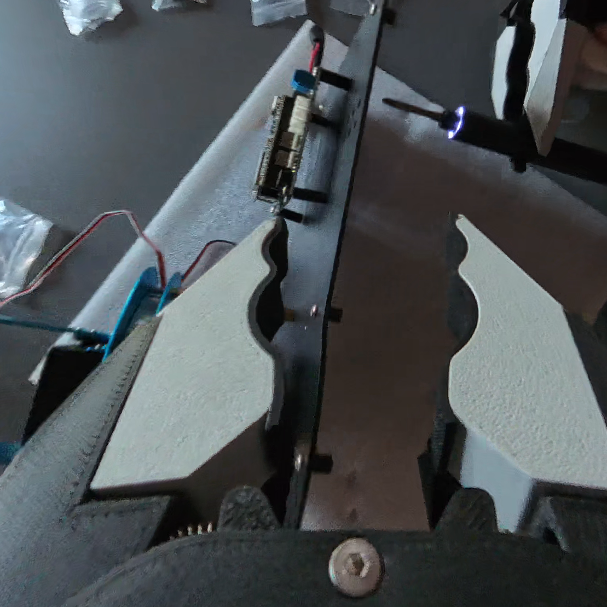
the depth at the dark metal plate at (344, 190)? Answer in centimeters.
=> 17.4 centimeters
distance from camera to the white foam sheet at (412, 190)? Answer in centimeters.
=> 28.8 centimeters
Please tell me the depth of the small circuit board at (288, 138) as seen from the camera. Answer in centimeters.
=> 21.7 centimeters
